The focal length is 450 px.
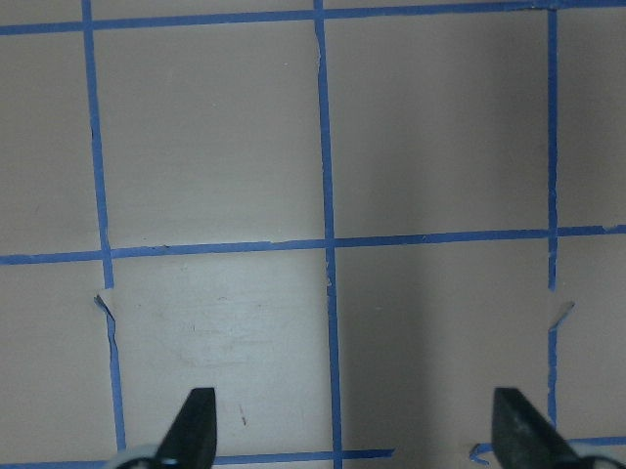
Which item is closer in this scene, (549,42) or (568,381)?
(549,42)

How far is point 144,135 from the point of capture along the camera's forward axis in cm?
47.7

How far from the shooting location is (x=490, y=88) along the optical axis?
47.7 cm

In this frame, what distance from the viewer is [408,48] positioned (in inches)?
18.59

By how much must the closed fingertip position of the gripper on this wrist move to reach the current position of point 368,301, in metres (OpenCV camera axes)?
(0.044, 0.016, 0.334)

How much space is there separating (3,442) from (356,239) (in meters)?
0.455

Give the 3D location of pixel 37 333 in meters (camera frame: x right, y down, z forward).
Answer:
(-0.306, 0.110, 0.493)

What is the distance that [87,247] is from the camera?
1.595ft

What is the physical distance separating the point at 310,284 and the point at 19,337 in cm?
32.4

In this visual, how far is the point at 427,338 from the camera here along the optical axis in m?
0.498

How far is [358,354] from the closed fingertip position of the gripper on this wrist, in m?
0.348

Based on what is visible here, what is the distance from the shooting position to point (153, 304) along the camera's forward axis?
19.38 inches

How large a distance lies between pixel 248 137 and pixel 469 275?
28.1cm

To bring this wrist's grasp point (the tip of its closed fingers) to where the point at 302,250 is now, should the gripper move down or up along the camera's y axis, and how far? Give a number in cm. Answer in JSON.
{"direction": "up", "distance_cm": 4.0}

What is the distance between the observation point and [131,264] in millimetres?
488

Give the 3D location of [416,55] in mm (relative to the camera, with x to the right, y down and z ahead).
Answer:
(103, -187, 473)

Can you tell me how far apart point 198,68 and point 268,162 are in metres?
0.121

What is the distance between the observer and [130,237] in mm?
486

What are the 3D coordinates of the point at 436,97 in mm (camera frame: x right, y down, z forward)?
(126, -144, 477)

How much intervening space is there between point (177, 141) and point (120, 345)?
231 mm

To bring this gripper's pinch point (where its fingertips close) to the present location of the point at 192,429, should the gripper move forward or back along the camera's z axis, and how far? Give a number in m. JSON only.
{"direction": "back", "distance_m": 0.040}

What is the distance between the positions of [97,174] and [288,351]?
0.916 feet

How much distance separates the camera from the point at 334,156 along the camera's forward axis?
0.480 m
